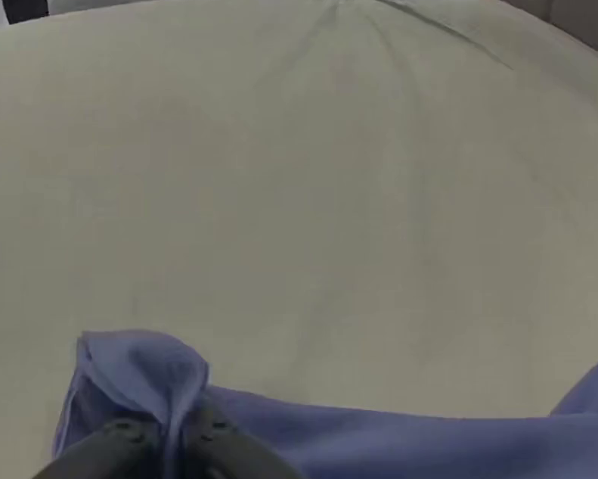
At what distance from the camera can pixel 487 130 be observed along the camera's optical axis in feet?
1.17

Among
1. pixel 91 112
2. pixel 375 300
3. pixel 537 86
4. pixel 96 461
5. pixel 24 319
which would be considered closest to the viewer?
pixel 96 461

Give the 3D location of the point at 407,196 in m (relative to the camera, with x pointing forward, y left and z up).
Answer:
(0.272, -0.069, 0.026)

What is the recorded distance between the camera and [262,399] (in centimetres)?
15.2

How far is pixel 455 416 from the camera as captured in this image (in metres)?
0.17

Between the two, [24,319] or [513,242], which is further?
[513,242]

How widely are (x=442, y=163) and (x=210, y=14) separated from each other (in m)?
0.37

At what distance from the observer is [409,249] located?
239mm

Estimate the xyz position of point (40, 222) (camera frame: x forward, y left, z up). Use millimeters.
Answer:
(210, 143, 9)

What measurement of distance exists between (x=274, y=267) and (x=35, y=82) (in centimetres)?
30.5

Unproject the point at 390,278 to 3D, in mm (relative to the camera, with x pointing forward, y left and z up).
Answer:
(222, -48, -20)

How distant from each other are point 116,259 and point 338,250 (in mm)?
115

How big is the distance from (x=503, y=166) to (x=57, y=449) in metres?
0.34

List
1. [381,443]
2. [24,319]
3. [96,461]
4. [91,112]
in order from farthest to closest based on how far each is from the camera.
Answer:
[91,112]
[24,319]
[381,443]
[96,461]

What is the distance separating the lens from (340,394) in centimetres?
17.2

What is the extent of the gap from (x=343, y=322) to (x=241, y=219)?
0.08m

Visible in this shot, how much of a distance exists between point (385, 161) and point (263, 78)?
5.83 inches

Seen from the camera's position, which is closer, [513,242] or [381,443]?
[381,443]

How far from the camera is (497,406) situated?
17.7 cm

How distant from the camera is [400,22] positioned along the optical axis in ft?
1.86

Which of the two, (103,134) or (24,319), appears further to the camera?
(103,134)

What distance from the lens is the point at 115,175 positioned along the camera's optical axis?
0.814 feet

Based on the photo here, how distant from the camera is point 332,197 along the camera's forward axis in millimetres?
261
